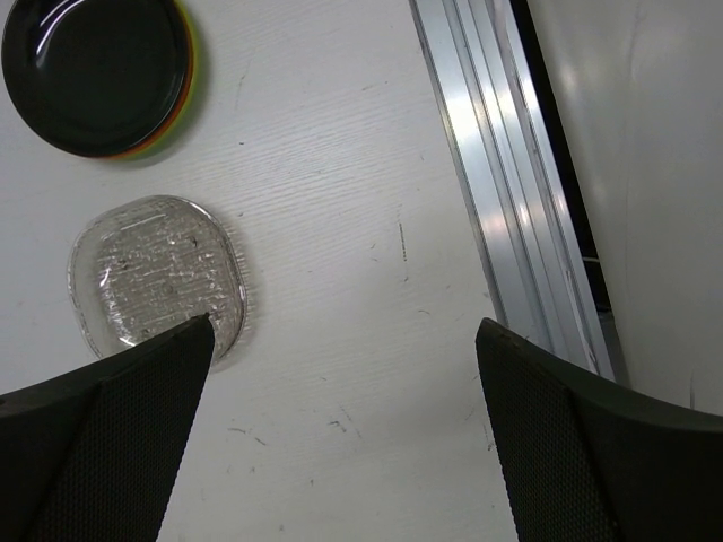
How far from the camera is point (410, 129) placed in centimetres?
34.1

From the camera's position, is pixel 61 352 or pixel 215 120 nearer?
pixel 215 120

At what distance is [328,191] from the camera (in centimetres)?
35.1

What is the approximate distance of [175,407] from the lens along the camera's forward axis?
120 mm

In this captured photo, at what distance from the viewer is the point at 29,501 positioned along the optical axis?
69 mm

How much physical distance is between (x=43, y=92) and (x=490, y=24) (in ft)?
1.171

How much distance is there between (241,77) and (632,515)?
374 mm

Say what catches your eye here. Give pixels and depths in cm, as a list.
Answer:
- aluminium rail (497, 181): 34.1 cm

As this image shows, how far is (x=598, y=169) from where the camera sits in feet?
1.055

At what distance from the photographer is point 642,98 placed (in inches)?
11.09

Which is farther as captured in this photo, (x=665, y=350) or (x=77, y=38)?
(x=77, y=38)

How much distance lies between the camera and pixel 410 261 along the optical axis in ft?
1.138

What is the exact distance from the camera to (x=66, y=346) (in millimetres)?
386

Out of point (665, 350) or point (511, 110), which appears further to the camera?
point (511, 110)

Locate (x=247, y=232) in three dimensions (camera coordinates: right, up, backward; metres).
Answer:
(-0.093, 0.037, -0.360)

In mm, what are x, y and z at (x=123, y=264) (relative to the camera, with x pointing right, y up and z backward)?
(-203, 11, -374)

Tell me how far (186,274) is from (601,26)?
36.0 cm

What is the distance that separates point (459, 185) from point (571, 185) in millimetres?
89
